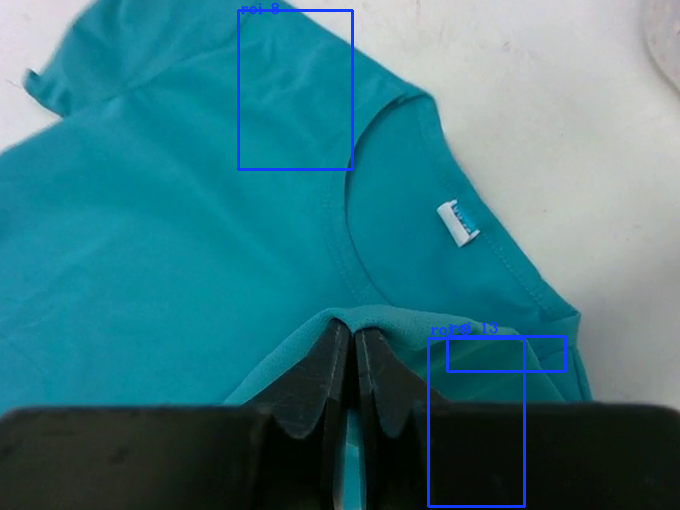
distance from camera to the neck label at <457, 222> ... 27 cm
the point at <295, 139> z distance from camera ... 30 cm
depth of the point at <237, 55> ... 32 cm
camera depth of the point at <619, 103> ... 27 cm
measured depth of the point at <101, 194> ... 32 cm
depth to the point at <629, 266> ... 25 cm
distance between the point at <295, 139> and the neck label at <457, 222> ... 12 cm
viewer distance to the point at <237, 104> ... 31 cm
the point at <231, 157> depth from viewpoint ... 31 cm
